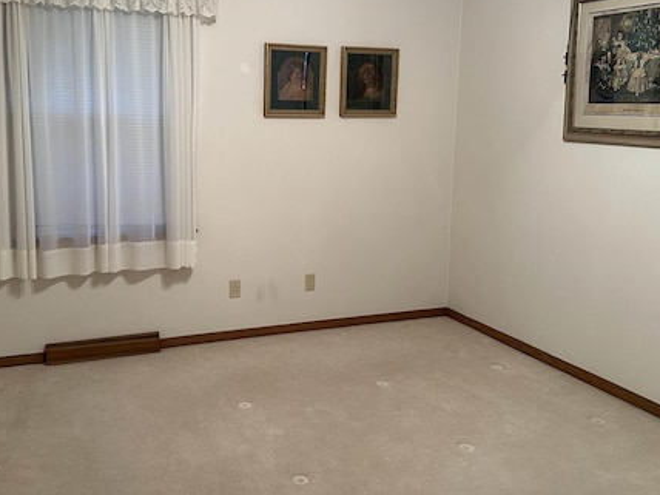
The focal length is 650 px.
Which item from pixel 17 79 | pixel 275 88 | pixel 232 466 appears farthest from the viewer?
pixel 275 88

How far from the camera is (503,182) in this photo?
413 cm

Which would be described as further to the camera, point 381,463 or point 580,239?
point 580,239

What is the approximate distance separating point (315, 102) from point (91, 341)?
195 cm

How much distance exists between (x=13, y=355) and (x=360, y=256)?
2195 millimetres

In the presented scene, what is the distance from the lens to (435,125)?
446 cm

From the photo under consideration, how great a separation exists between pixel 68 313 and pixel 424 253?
7.77ft

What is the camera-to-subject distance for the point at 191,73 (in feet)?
11.8

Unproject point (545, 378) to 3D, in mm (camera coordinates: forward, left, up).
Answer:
(3691, -1163, -705)

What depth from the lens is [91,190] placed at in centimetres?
352

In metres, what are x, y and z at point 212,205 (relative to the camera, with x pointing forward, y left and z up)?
(3.89, 0.71, 0.25)

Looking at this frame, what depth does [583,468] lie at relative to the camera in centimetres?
280

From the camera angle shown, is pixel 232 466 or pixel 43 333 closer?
pixel 232 466

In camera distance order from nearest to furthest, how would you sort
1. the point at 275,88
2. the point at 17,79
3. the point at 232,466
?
the point at 232,466 → the point at 17,79 → the point at 275,88

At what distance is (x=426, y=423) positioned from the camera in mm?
3118

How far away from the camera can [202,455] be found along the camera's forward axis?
2.74 meters

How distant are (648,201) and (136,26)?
278cm

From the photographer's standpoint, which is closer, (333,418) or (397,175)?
(333,418)

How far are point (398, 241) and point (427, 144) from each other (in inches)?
27.3

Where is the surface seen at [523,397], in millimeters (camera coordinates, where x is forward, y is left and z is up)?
(3441, -975, -751)

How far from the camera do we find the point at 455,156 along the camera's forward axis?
179 inches

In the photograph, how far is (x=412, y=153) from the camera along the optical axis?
4430mm

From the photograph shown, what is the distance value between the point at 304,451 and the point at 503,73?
101 inches
